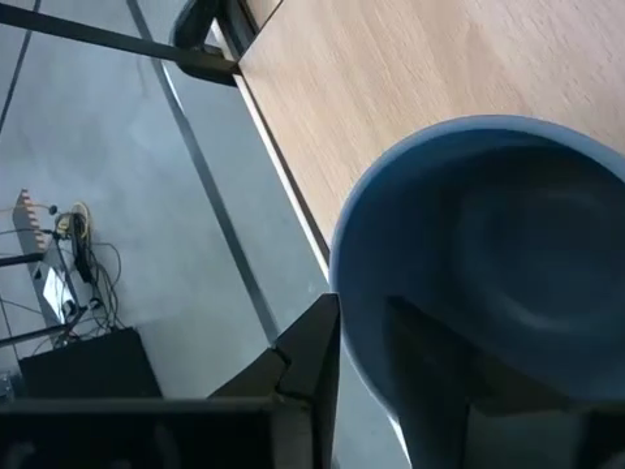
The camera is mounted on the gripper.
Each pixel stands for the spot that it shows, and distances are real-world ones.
**Can you measure point column 195, row 362 to point column 117, row 103?**
approx. 134 centimetres

**Can you measure point column 4, row 201 to point column 591, row 93?**
approx. 431 centimetres

**Can you measure point column 262, row 240 to point column 423, row 302?**
approx. 143 centimetres

**Of point column 195, row 362 and point column 423, row 302, which sits deeper in the scene?**
point column 195, row 362

**Ranking point column 4, row 201 and point column 262, row 240 by distance from the camera, which comes out farther?**
point column 4, row 201

**Report the depth value at point column 117, row 103.**
approx. 215 centimetres

**I want to know how far point column 591, row 93 is from the camera.**
approx. 15 centimetres

